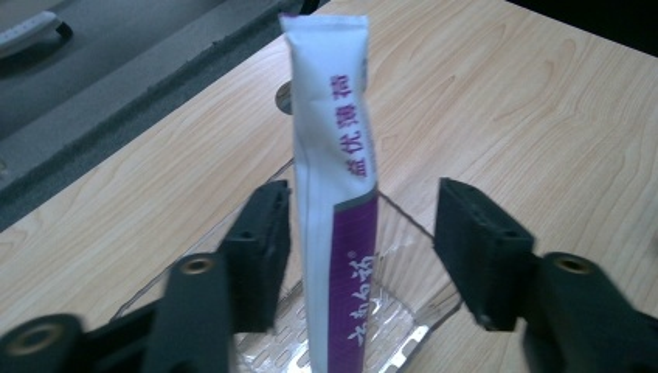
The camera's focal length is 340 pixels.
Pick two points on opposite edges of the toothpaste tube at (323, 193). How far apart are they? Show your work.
True size ~ 3.1 cm
Edges: (296, 195), (375, 190)
Size in the image = sqrt((375 - 296)**2 + (195 - 190)**2) = 79 px
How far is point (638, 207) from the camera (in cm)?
24.3
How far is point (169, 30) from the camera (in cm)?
137.4
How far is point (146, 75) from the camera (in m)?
1.25
